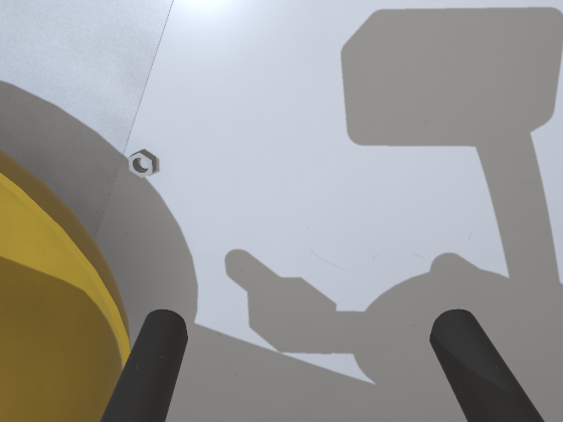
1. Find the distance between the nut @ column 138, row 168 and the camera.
Around 14.8 centimetres.
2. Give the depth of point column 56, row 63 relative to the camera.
Around 13.3 centimetres.
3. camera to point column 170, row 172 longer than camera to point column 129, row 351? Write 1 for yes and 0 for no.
1
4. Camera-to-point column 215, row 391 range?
Around 21.9 centimetres.
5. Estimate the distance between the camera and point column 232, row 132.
Around 14.2 centimetres.
